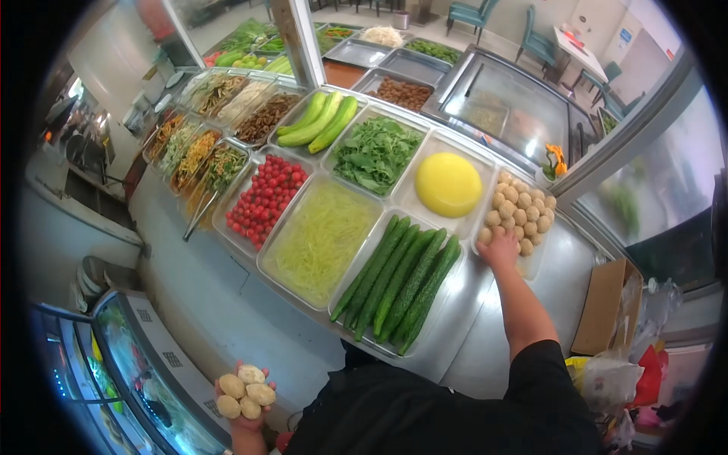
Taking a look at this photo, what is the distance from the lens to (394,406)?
0.944 ft

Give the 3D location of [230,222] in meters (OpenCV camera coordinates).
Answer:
(-0.499, -0.013, 0.686)

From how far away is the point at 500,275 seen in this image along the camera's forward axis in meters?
0.48

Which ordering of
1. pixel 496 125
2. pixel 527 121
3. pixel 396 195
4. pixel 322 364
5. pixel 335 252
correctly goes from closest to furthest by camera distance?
1. pixel 335 252
2. pixel 396 195
3. pixel 496 125
4. pixel 527 121
5. pixel 322 364

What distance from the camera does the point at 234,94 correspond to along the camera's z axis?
888mm

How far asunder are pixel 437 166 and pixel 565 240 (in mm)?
596

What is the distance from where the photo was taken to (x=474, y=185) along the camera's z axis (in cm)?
71.5

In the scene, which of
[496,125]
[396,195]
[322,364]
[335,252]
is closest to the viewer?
[335,252]

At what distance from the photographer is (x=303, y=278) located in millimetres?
613

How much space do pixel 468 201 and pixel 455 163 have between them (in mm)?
150

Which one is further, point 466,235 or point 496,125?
point 496,125

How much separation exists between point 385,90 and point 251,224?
31.11 inches

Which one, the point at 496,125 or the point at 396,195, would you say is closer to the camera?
the point at 396,195

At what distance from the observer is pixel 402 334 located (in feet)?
1.79

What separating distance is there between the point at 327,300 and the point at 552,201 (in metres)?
0.79

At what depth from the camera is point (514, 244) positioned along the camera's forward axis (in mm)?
568

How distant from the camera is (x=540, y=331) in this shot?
1.037 ft

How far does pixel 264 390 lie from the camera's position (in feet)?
1.02

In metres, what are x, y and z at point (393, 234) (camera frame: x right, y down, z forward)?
(0.046, 0.023, 0.619)

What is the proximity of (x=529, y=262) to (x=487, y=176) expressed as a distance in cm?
32.1

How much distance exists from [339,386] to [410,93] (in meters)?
1.09

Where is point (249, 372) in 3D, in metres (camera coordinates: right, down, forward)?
(-0.239, 0.276, 0.328)

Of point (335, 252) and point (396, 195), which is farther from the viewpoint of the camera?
point (396, 195)
